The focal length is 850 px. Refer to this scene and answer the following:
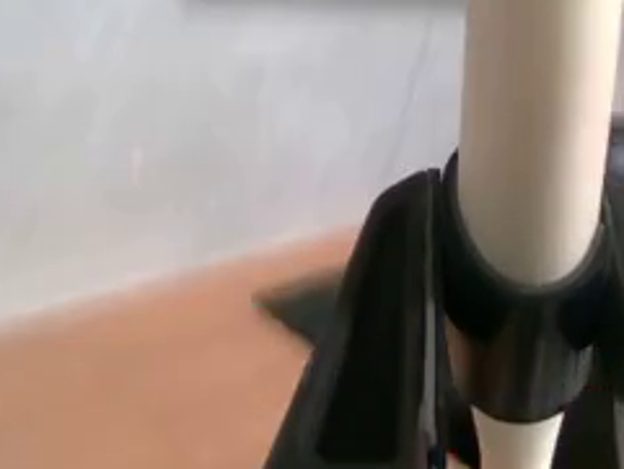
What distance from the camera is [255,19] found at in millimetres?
824

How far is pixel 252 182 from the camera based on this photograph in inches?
36.86

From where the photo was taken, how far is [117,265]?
0.85 metres

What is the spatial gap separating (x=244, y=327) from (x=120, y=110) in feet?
0.82

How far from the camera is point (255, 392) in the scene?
78.6 centimetres

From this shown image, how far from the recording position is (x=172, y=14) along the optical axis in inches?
29.64

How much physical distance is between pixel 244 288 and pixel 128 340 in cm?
16.4

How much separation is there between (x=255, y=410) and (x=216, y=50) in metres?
0.33

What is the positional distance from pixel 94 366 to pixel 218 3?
0.34 metres

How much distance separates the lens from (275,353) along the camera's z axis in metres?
0.85

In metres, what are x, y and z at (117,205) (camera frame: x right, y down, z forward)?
(-0.174, -0.025, 0.816)

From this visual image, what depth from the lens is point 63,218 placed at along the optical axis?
77.8cm

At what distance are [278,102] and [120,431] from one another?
37.5 centimetres

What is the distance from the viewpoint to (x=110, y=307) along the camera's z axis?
2.839 ft

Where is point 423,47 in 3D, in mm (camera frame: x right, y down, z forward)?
(140, -231, 1044)

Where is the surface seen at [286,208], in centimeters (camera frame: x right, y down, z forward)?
(-2.7, -2.9, 99.9)

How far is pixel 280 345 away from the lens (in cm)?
86.1
